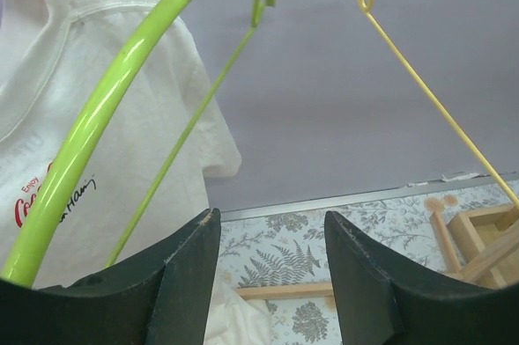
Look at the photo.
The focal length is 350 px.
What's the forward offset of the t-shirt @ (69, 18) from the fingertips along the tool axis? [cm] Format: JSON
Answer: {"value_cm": 14.8}
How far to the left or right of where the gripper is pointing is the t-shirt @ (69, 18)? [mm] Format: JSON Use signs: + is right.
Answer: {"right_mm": -140}
